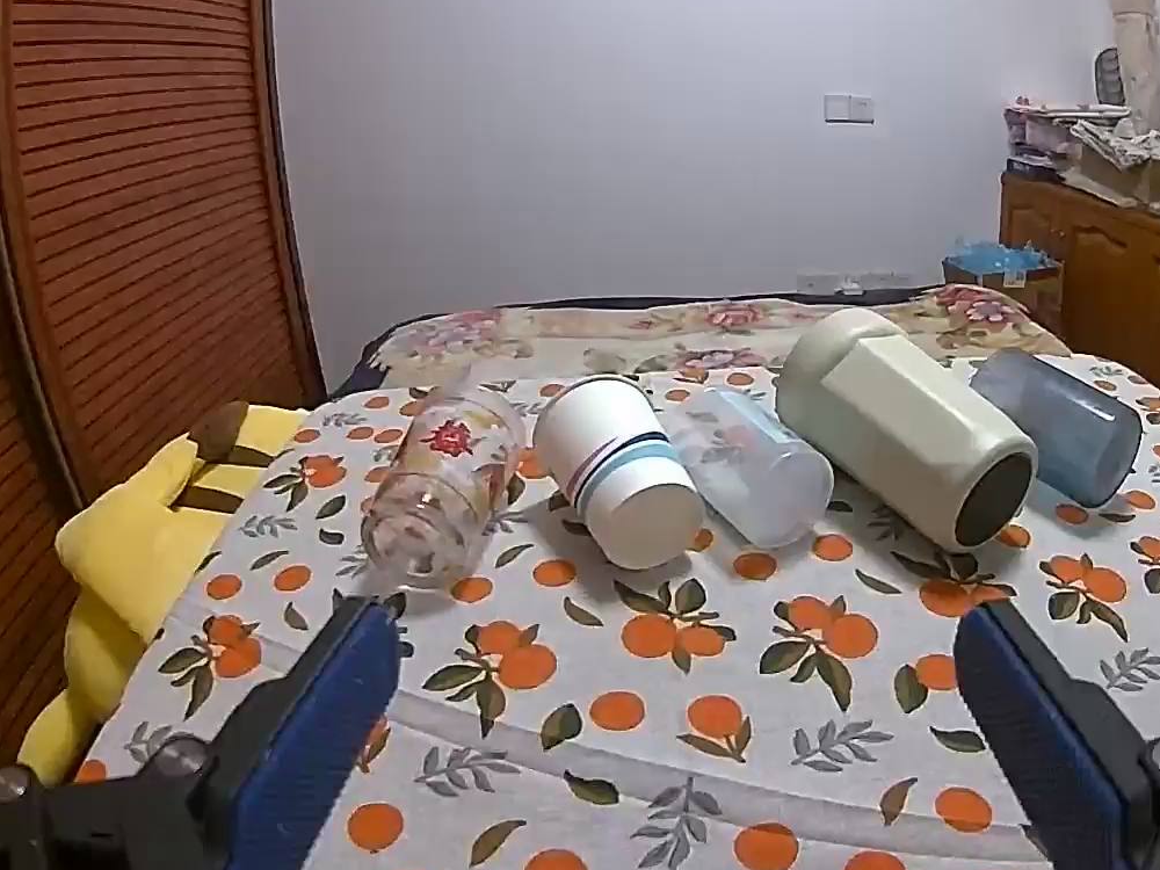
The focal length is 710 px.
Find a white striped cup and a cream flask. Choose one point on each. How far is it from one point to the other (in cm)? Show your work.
White striped cup: at (617, 472), depth ≈ 32.0 cm
Cream flask: at (907, 432), depth ≈ 32.9 cm
Offset across the image ≈ 13.8 cm
Depth offset = 32.9 - 32.0 = 0.9 cm
Total distance = √(offset across the image² + depth offset²) = √(13.8² + 0.9²) = 13.8 cm
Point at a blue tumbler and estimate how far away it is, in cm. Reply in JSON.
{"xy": [1064, 426], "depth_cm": 35.6}
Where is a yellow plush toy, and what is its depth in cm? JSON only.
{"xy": [142, 565], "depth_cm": 42.8}
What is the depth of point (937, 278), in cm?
240.6
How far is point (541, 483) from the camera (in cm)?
40.7
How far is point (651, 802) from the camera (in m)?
0.215
